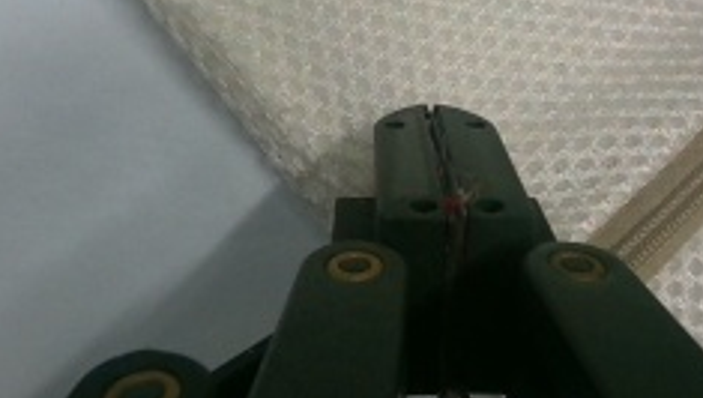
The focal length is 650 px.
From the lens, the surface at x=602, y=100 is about 113mm away.
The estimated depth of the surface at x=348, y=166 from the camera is 101mm.
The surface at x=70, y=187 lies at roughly 107mm from the camera.
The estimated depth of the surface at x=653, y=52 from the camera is 124mm.
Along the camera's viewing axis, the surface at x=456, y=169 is 85mm out.
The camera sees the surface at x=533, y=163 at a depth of 102mm.
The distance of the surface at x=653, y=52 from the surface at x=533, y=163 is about 44mm.
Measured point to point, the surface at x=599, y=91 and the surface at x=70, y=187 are 93mm apart.
